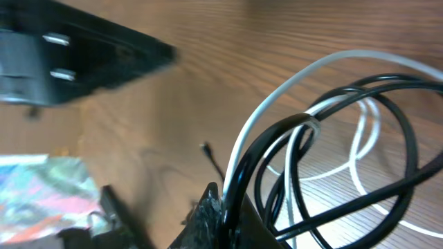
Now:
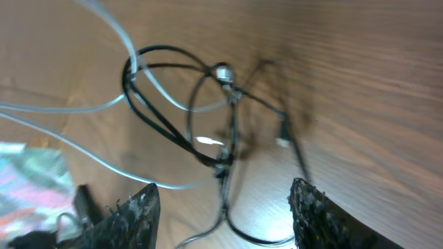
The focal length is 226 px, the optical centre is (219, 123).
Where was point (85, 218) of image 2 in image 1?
[113, 215]
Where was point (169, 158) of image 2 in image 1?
[186, 147]
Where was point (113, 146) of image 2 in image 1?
[131, 145]
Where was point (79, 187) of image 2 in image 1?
[104, 187]
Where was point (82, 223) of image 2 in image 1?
[111, 220]
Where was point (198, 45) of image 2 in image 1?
[201, 38]
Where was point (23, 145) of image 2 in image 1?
[45, 156]
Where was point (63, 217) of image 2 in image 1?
[93, 215]
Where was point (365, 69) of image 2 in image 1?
[361, 37]
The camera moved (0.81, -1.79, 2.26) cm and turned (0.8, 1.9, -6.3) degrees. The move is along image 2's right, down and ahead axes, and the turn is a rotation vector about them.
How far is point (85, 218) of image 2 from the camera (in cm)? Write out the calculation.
Same point in image 1: (113, 215)
Lens distortion: small
With the camera's turn undone = (113, 215) rotated by (-0.8, -1.9, 6.3) degrees = (93, 207)
Parallax in y = 207 - 218 = -11 px
Pixels from centre = 207 - 123 = 84 px
Depth = (focal length × move down - pixels from centre × move ahead) / parallax = (226 × (-1.79) - 84 × 2.26) / (-11) = (-404.54 - 189.84) / (-11) = -594.38 / (-11) = 54.0 cm
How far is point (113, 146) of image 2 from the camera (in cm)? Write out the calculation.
Same point in image 1: (131, 145)
Lens distortion: small
With the camera's turn undone = (131, 145) rotated by (-0.8, -1.9, 6.3) degrees = (120, 138)
Parallax in y = 138 - 146 = -8 px, too small to triangulate
Depth by eye ≈ 56.2 cm
